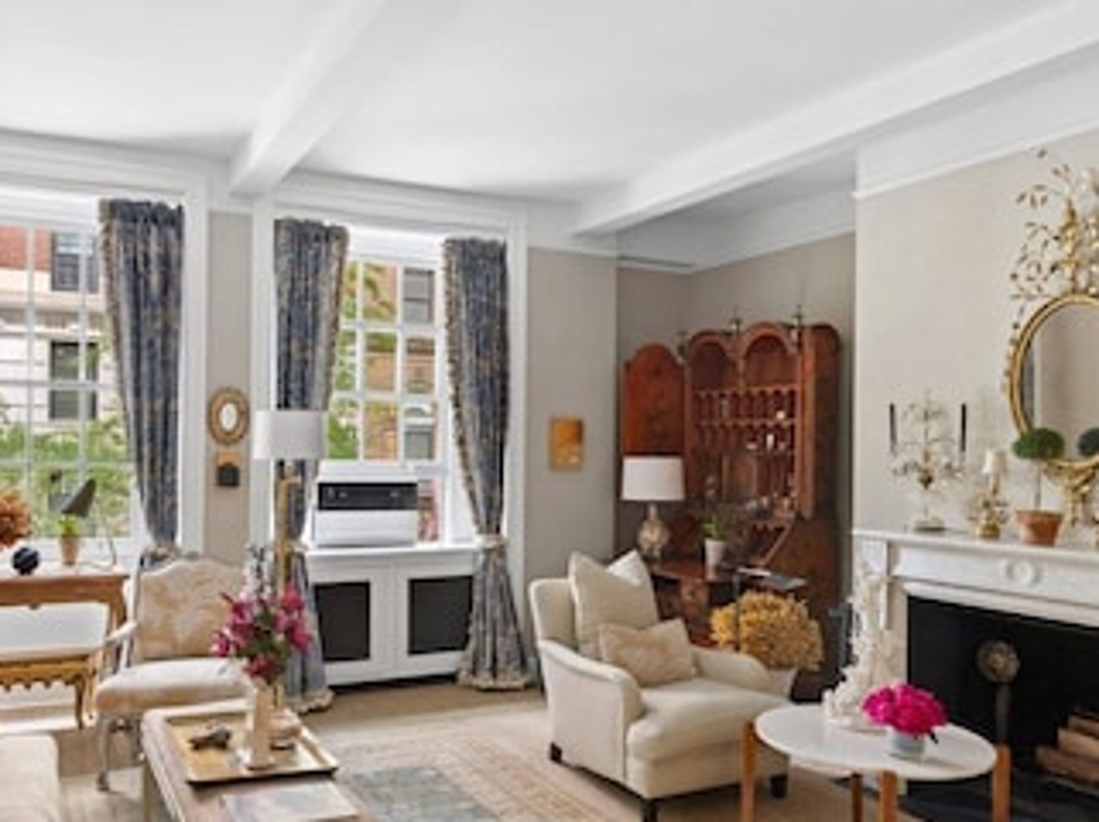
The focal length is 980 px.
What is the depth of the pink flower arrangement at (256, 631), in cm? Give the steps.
Endpoints: (215, 636), (311, 636)
Real span: about 26.7 cm
Span in the image = 311 - 215 = 96 px
Distance = focal length * real span / span in the image = 980 * 26.7 / 96 = 272.6 cm
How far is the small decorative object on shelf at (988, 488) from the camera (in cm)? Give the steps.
Endpoints: (994, 449), (985, 539)
Real span: about 36.9 cm
Span in the image = sqrt((994 - 985)^2 + (539 - 449)^2) = 90 px
Distance = focal length * real span / span in the image = 980 * 36.9 / 90 = 401.8 cm
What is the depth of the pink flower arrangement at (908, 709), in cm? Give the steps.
Endpoints: (864, 698), (946, 723)
Real span: about 25.6 cm
Span in the image = sqrt((946 - 864)^2 + (723 - 698)^2) = 86 px
Distance = focal length * real span / span in the image = 980 * 25.6 / 86 = 291.7 cm
